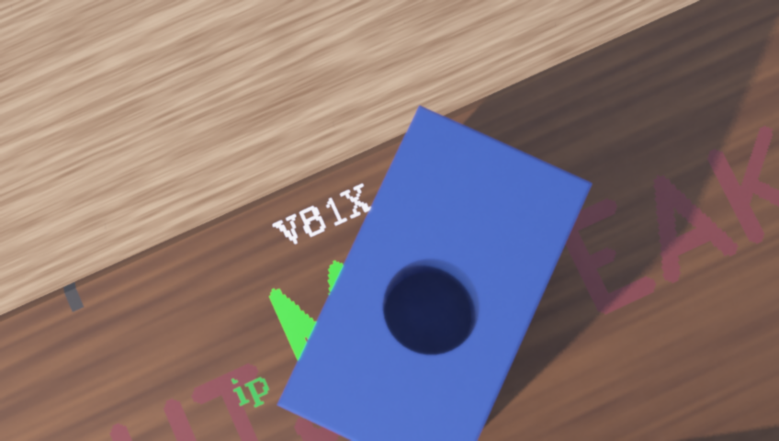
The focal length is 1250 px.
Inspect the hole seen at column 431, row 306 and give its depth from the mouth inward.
About 2.3 centimetres.
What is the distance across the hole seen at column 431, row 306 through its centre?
About 1.8 centimetres.
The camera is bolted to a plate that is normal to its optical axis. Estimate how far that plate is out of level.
About 9 deg.
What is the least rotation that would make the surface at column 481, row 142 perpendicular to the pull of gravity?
About 0 deg.
